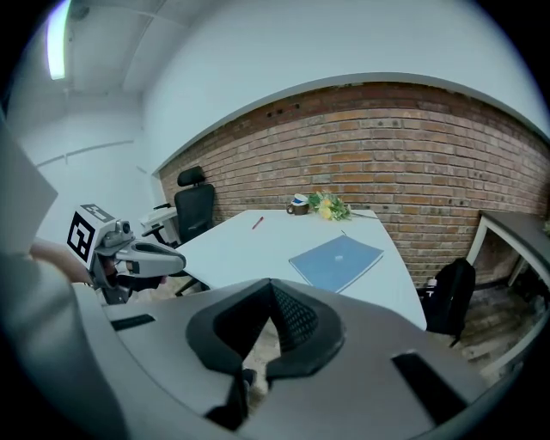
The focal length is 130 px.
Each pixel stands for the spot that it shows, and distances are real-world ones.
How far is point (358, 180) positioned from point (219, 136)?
1131 mm

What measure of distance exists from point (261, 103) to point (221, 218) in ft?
3.619

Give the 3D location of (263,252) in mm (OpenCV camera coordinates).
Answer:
(-30, 114, 413)

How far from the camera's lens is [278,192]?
91.9 cm

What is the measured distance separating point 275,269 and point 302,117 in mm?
829

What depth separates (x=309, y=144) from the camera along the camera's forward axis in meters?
0.709

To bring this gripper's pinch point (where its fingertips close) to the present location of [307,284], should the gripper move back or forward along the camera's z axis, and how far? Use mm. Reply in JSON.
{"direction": "forward", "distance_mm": 155}

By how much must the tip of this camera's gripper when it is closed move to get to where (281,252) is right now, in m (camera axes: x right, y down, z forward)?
(0.034, 0.057, 0.291)

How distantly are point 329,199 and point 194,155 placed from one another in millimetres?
1431

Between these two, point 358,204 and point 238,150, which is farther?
point 238,150

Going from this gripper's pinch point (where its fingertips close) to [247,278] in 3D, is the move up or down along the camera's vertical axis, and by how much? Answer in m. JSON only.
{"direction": "down", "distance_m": 0.103}

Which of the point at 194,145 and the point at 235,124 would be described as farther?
the point at 194,145

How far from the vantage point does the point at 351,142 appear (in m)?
0.596

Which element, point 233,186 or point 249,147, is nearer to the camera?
point 249,147

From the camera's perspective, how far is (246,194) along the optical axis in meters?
1.064

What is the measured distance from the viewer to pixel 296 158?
2.538ft

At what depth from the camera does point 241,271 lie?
33.5cm

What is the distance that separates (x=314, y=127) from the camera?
0.658 meters

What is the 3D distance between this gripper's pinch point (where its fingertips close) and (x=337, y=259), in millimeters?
273

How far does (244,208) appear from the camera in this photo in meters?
1.125

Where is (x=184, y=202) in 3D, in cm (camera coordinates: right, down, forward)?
(-94.5, -15.7, 123.7)

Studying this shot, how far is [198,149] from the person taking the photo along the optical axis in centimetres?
116.7

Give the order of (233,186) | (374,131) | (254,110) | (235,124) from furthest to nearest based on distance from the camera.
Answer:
(233,186)
(235,124)
(254,110)
(374,131)

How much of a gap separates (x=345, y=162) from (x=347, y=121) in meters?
0.234

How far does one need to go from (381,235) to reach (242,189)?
0.981 metres

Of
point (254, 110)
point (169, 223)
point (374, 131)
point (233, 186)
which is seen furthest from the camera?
point (169, 223)

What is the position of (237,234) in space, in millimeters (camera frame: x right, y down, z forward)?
(-158, 77, 574)
